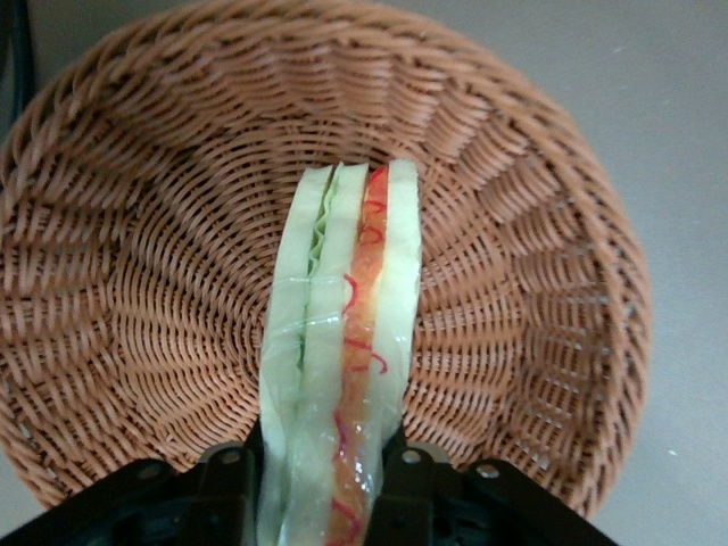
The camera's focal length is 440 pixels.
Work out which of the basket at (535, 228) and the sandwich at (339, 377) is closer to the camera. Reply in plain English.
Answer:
I'd say the sandwich.
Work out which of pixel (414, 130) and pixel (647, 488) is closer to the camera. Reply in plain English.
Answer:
I'd say pixel (414, 130).
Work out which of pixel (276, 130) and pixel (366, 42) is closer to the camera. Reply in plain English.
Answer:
I'd say pixel (366, 42).
